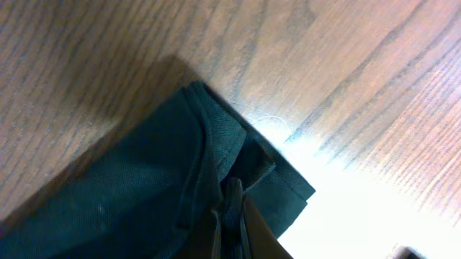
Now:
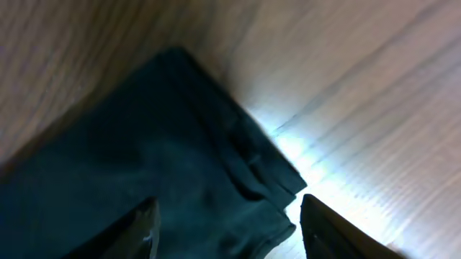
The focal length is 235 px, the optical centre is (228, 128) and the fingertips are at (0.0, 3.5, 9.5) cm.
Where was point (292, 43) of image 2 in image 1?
[289, 67]
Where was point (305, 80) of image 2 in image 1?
[302, 98]
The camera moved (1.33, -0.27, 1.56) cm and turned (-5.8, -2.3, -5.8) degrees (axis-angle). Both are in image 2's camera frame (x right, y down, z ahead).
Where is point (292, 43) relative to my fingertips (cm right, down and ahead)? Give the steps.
In image 1: (289, 67)
Lens distortion: small, but the point shifts too little to triangulate reliably
Depth ~ 12.1 cm
Right of the camera = (x - centre x) * depth / focal length = (292 - 228) * 12.1 / 235 = 3.3 cm
Down from the camera = (y - centre y) * depth / focal length = (43 - 128) * 12.1 / 235 = -4.4 cm
From the fingertips = (right, down, depth) - fingertips = (3.3, -4.4, 12.1) - (0.0, 3.5, 9.5) = (3.3, -7.9, 2.6) cm
Between the fingers? no
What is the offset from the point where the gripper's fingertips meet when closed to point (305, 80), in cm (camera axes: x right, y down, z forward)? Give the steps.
In image 1: (302, 98)
Lens distortion: small
Corrected for the turn = (302, 98) rotated by (5.8, 2.3, 5.8) degrees = (318, 81)
Disparity in x = 318 - 305 = 13 px
Pixels from centre = 318 - 228 = 90 px
Depth = (focal length * move right - pixels from centre * move ahead) / disparity = (235 * 1.33 - 90 * 1.56) / 13 = (312.55 - 140.4) / 13 = 172.15 / 13 = 13.2 cm
Right of the camera = (x - centre x) * depth / focal length = (305 - 228) * 13.2 / 235 = 4.3 cm
Down from the camera = (y - centre y) * depth / focal length = (80 - 128) * 13.2 / 235 = -2.7 cm
From the fingertips = (right, down, depth) - fingertips = (4.3, -2.7, 13.2) - (0.0, 3.5, 9.5) = (4.3, -6.2, 3.7) cm
Between the fingers? no
